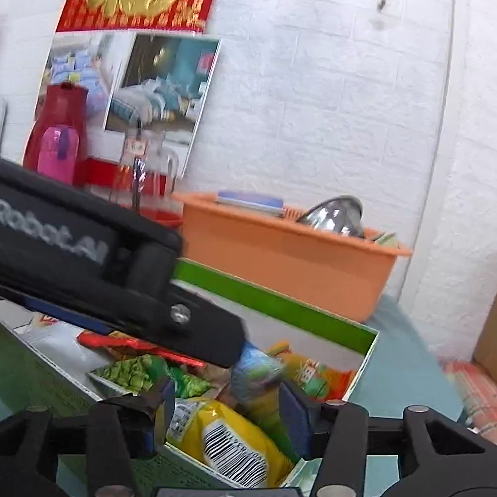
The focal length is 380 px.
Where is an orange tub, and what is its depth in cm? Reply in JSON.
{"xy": [328, 271], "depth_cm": 43.9}
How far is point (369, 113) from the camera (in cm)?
59.9
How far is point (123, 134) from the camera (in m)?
0.68
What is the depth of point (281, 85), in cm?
61.6
